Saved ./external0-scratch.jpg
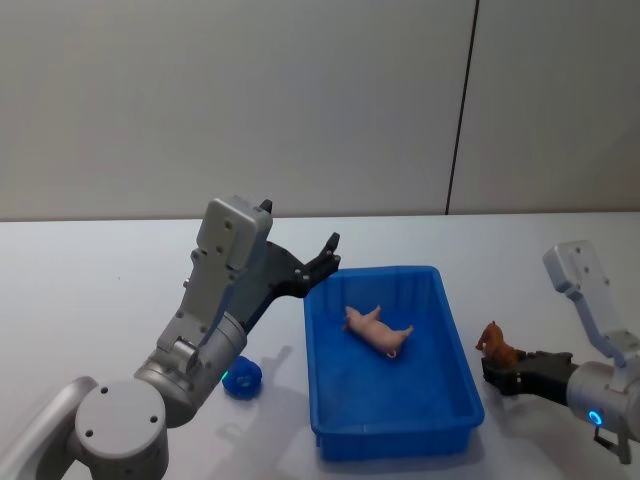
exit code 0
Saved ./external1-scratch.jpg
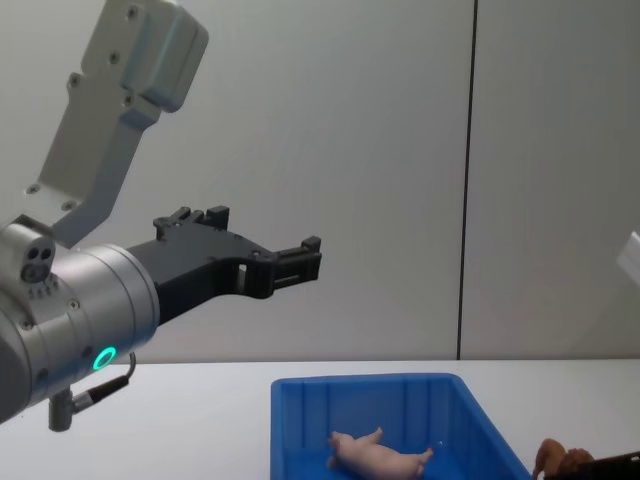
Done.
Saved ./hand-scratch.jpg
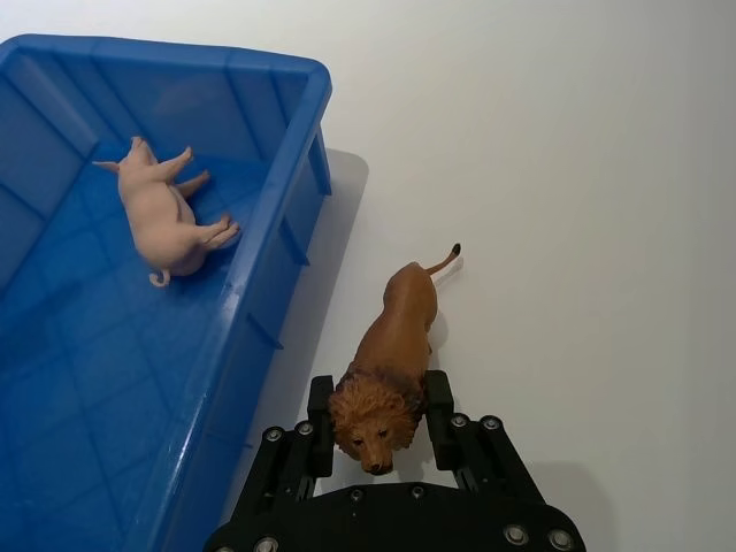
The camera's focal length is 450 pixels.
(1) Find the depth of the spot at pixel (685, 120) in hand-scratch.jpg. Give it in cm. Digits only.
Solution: 27.1
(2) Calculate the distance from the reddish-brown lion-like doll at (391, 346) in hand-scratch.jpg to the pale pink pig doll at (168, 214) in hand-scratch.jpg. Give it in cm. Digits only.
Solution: 13.4
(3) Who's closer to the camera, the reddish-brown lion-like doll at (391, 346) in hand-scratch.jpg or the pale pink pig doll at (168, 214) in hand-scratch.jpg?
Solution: reddish-brown lion-like doll
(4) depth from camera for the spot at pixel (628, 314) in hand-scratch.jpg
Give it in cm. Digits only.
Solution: 22.0
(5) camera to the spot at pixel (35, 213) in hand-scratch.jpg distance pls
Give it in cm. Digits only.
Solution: 25.5
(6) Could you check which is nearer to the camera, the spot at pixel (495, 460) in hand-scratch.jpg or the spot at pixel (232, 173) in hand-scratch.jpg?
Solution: spot at pixel (495, 460) in hand-scratch.jpg
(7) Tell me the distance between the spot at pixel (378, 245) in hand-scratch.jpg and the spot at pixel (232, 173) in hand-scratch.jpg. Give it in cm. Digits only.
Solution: 10.0
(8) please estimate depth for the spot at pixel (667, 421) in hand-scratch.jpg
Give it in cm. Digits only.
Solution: 19.7
